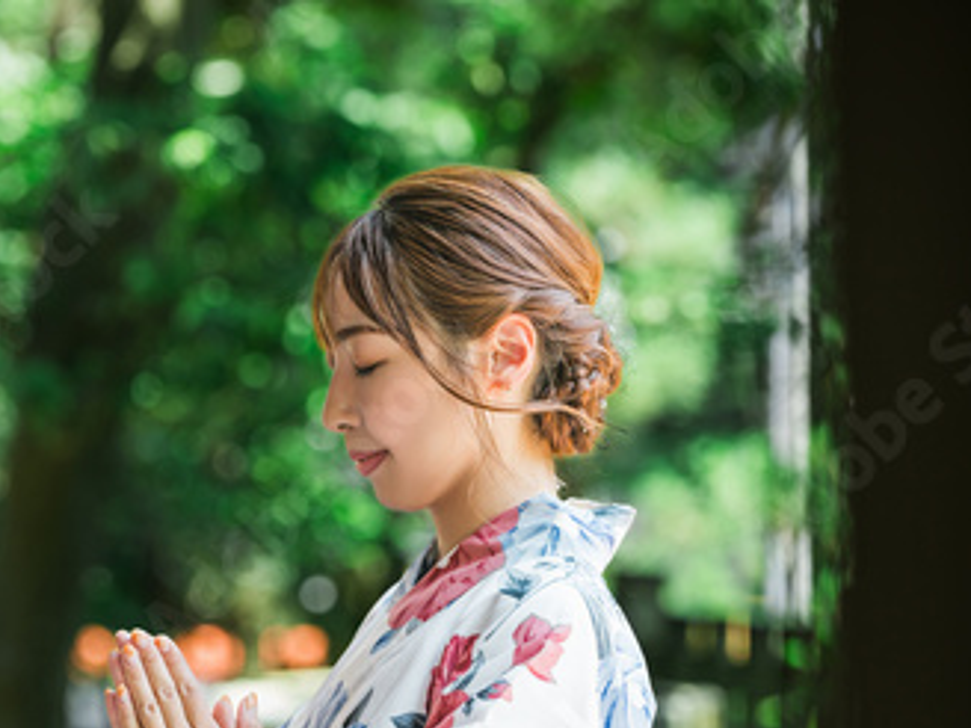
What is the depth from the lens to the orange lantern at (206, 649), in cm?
720.1
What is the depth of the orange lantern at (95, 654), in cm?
660.5
